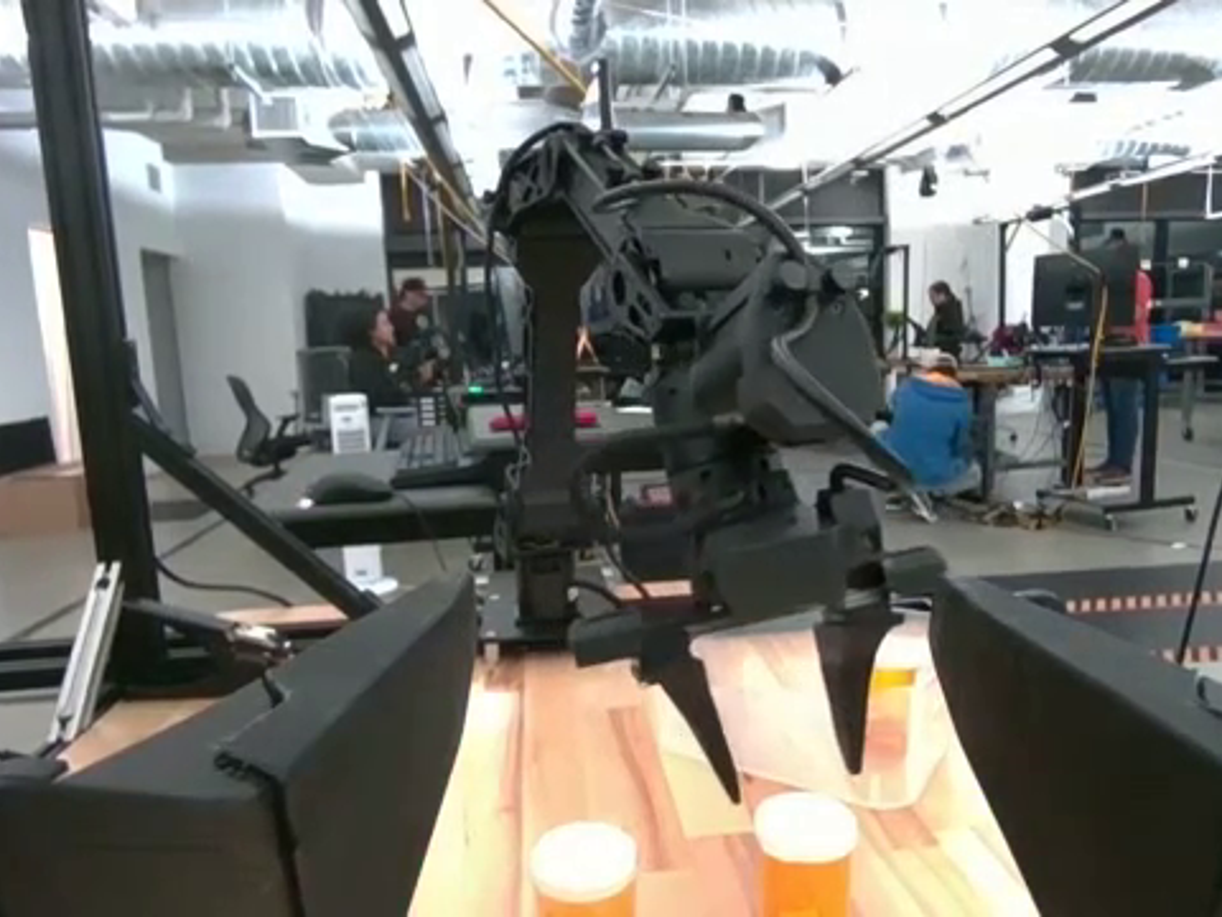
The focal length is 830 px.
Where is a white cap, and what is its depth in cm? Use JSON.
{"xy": [581, 862], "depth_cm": 34.9}
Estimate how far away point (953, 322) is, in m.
4.984
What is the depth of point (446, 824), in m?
0.493
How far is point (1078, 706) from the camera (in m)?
0.077
